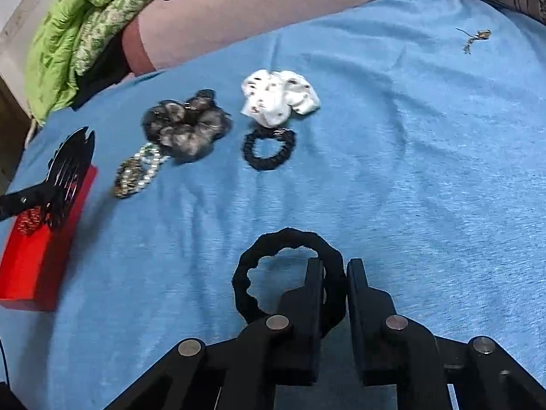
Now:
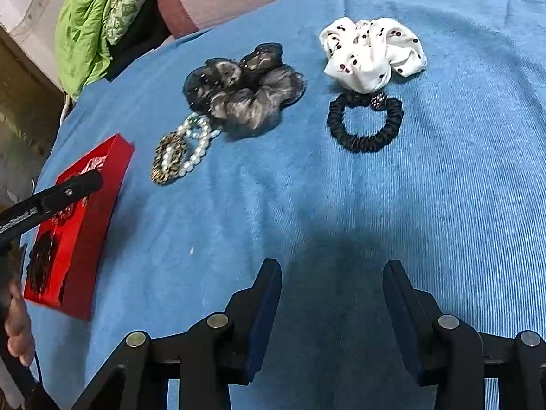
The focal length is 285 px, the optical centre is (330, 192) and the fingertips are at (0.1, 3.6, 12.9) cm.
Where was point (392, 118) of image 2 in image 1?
[286, 145]
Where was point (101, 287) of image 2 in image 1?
[65, 282]
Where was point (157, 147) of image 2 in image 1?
[118, 169]
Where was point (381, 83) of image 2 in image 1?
[280, 120]
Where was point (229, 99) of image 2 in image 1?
[174, 132]
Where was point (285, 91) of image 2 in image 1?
[215, 127]
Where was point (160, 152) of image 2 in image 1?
[121, 173]
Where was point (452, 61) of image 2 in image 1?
[339, 100]
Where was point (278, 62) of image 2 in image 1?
[211, 105]
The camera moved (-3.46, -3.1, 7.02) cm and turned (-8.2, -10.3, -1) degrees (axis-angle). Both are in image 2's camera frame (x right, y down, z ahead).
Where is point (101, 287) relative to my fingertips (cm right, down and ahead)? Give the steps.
Same point in image 1: (65, 282)
Lens distortion: too large to triangulate
Estimated depth ≈ 21.1 cm
Right of the camera ≈ -23.7 cm
Down from the camera ≈ 9.8 cm
Offset = (right, down, depth) - fingertips = (-23.7, 9.8, 21.1) - (0.1, 3.6, 12.9) = (-23.8, 6.2, 8.2) cm
Would the fingertips close on that exact spot? no
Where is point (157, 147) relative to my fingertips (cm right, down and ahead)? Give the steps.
Same point in image 1: (118, 169)
Lens distortion: too large to triangulate
Estimated depth ≈ 26.7 cm
Right of the camera ≈ -18.9 cm
Down from the camera ≈ -4.9 cm
Offset = (right, down, depth) - fingertips = (-18.9, -4.9, 26.7) - (0.1, 3.6, 12.9) = (-19.0, -8.5, 13.8) cm
Would the fingertips close on that exact spot? no
